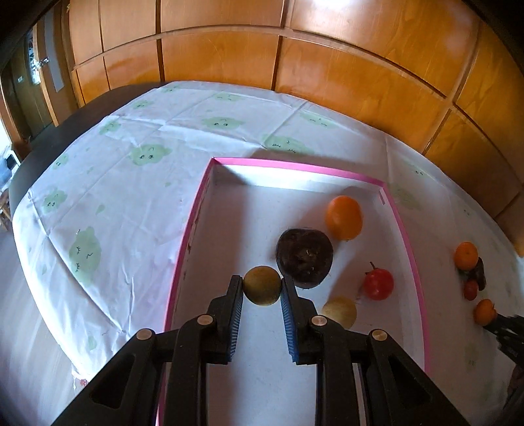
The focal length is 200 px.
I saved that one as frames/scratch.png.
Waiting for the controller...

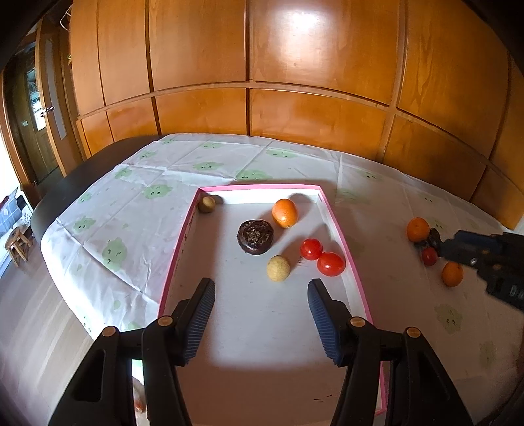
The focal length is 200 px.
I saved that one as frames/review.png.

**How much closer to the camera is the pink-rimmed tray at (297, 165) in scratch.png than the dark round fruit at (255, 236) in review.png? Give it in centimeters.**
3.6 cm

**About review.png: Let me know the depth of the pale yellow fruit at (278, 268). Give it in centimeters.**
approximately 19.7 cm

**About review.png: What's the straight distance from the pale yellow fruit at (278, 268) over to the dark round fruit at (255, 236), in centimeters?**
approximately 4.7 cm

